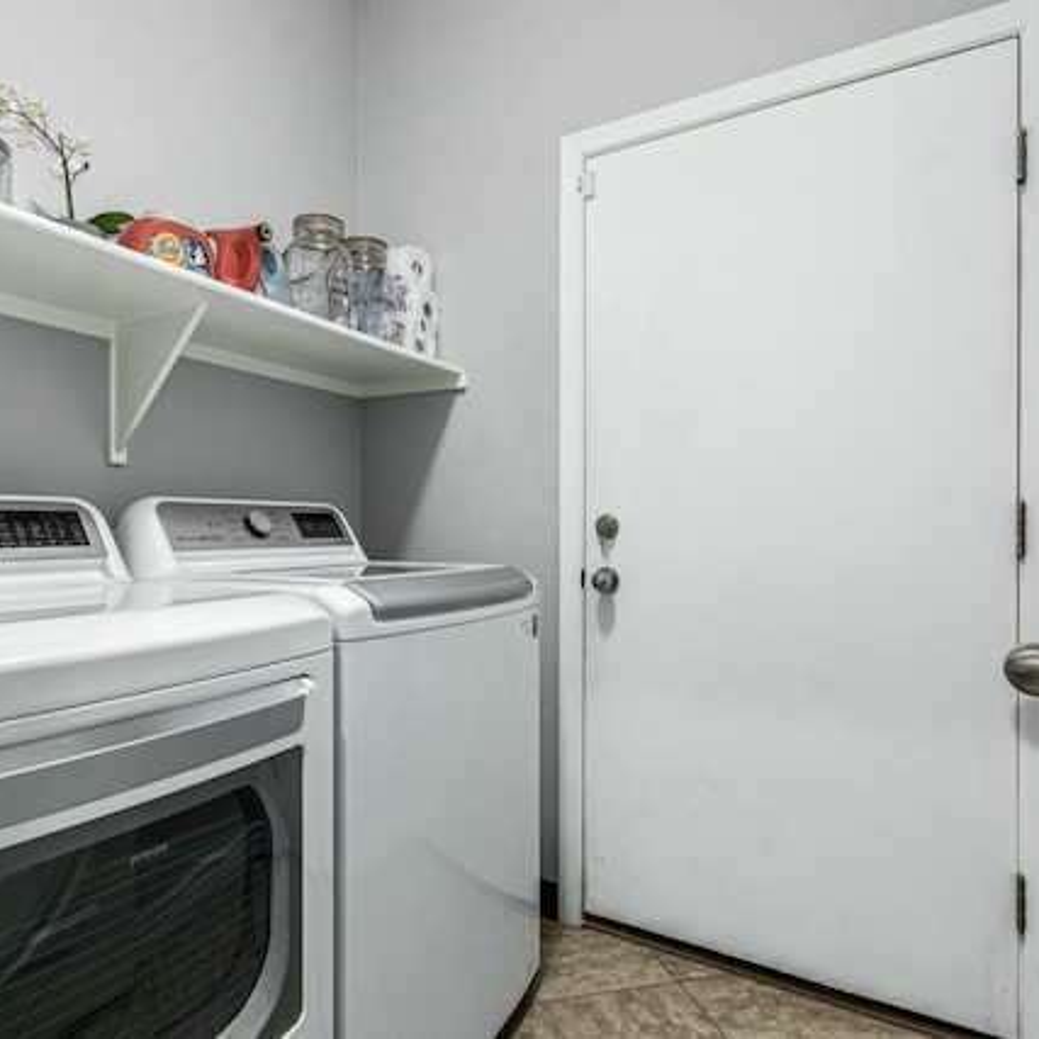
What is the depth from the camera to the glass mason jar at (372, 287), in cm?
200.6
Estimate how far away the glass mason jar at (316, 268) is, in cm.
185.9
